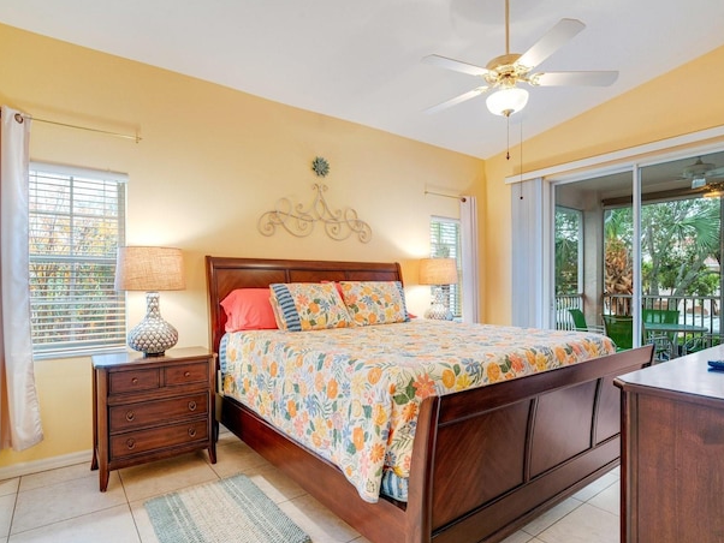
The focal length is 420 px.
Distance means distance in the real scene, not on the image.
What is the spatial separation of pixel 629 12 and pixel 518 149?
81.7 inches

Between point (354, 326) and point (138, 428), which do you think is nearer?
point (138, 428)

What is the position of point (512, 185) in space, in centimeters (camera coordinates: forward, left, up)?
(512, -185, 105)

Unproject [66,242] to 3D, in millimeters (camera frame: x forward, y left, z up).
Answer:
(2839, 2008, 199)

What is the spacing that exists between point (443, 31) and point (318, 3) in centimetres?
95

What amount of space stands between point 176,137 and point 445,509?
3.10 m

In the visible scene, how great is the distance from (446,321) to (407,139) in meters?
2.08

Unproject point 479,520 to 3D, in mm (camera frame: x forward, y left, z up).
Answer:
(1664, -470, -1001)

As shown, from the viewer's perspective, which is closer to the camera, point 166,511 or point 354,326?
point 166,511

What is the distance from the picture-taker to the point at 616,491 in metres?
2.39

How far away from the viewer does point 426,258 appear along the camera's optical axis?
4.61 m

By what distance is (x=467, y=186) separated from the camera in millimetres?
5251

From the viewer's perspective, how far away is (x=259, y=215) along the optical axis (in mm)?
3652

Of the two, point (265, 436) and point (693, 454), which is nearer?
point (693, 454)

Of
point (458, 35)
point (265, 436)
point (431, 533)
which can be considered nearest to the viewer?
point (431, 533)

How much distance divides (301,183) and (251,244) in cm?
76

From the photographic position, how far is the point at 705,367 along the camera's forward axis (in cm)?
138

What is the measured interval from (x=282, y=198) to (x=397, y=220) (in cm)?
138

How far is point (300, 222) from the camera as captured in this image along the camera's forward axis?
3.89 metres

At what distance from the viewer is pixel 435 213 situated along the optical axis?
16.2ft

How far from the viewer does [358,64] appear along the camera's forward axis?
10.9ft

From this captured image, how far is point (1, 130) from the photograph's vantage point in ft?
8.30

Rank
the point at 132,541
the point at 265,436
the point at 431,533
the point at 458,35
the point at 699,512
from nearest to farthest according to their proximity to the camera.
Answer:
the point at 699,512 < the point at 431,533 < the point at 132,541 < the point at 265,436 < the point at 458,35
